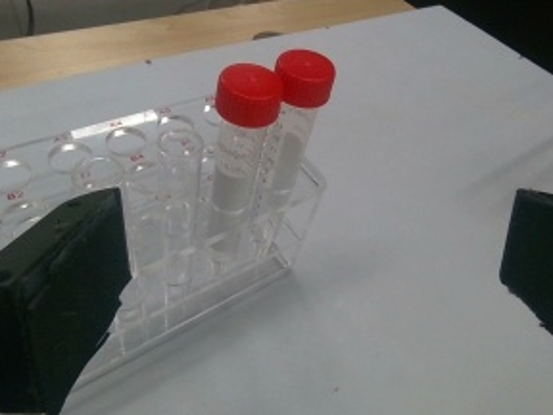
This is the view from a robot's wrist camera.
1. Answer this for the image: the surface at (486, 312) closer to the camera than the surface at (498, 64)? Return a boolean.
true
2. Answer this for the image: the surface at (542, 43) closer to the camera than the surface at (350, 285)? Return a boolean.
false
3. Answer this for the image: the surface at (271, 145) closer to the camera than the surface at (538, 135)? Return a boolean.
true
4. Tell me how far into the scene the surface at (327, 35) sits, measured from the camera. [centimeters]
I'd say 42.8 cm.
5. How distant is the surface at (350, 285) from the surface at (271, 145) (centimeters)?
Around 11.1 cm.
